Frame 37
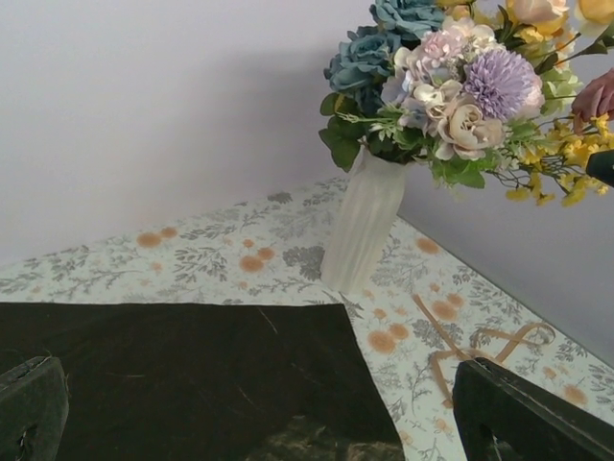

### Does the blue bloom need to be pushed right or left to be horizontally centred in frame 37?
left

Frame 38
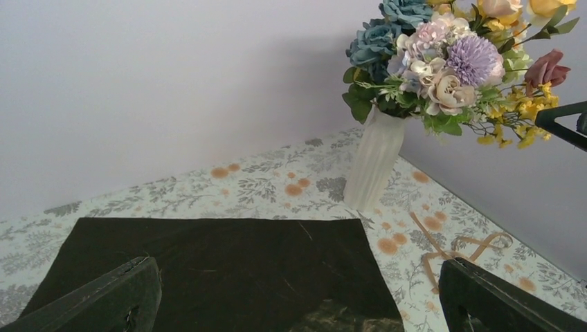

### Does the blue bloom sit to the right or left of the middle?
right

